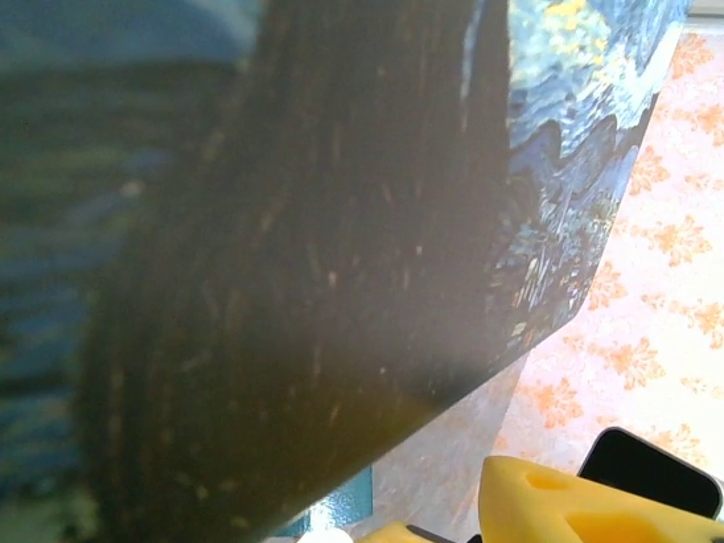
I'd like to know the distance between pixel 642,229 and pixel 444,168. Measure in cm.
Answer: 60.0 cm
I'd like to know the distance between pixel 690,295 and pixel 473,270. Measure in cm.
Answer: 56.8 cm
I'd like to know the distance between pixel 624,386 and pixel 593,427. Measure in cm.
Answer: 5.5 cm
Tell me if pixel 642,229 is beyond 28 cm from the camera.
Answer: yes
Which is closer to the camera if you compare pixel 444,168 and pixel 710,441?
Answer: pixel 444,168
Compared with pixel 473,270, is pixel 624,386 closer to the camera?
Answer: no
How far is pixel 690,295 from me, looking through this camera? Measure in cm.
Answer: 55.1 cm
